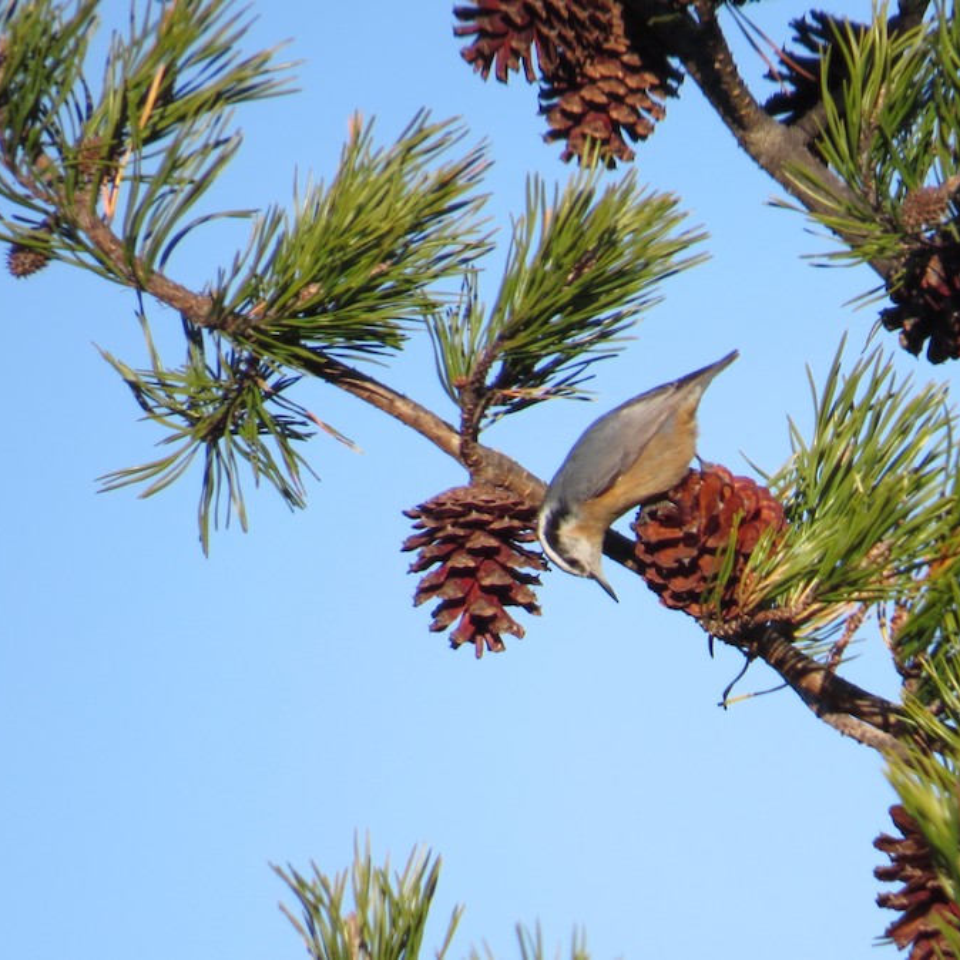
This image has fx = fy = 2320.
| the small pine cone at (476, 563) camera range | 74.5 cm |
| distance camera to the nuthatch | 79.8 cm |
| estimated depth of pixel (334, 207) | 72.5 cm |
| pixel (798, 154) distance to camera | 74.2 cm |
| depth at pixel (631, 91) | 77.5 cm |
